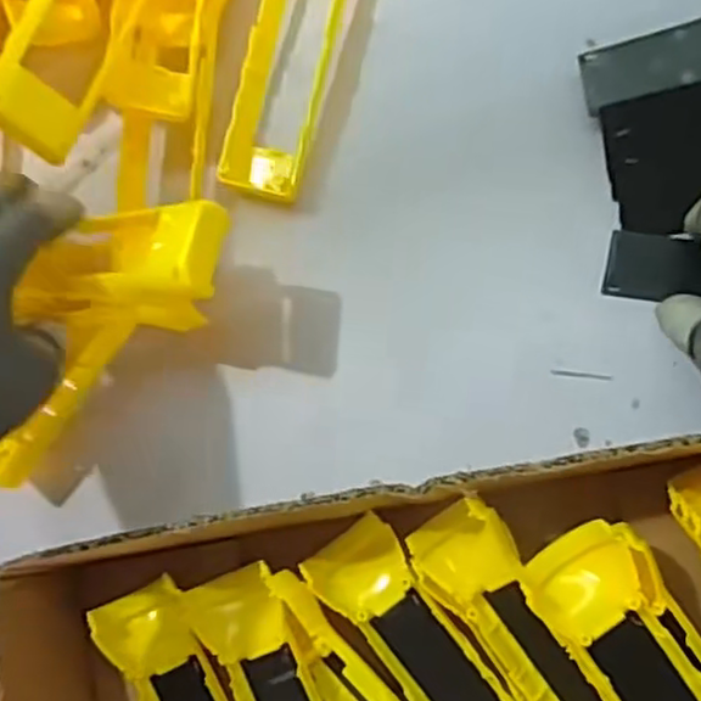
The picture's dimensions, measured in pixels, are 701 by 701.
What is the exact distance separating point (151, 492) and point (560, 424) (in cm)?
22.2

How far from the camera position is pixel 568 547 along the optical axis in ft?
1.180

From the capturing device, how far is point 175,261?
0.363m

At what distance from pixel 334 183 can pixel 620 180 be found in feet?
0.472

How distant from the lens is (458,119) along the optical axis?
434mm

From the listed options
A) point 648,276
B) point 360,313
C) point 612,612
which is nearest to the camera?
point 612,612

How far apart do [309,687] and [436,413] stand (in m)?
0.158

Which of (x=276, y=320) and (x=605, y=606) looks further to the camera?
(x=276, y=320)

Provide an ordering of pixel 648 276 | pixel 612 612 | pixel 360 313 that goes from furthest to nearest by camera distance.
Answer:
1. pixel 360 313
2. pixel 648 276
3. pixel 612 612

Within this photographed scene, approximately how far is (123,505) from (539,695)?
0.809 feet

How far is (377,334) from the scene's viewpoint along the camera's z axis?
1.391ft

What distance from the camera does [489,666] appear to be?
38.7 centimetres

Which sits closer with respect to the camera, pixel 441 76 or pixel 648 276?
pixel 648 276

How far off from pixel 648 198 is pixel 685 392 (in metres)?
0.094

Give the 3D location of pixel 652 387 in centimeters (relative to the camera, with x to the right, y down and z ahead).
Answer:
(14.6, 1.9, 38.0)

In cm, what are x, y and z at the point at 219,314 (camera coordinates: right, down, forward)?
(-6.7, -1.5, 44.6)

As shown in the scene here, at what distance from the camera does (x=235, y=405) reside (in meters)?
0.437

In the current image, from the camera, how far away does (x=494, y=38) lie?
1.430 feet

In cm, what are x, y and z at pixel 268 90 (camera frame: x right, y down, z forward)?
(-4.0, -13.0, 46.4)

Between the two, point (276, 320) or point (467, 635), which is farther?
point (276, 320)

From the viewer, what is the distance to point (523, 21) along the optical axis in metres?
0.433

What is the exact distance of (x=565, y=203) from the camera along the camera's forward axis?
0.408 meters

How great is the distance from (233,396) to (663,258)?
227mm
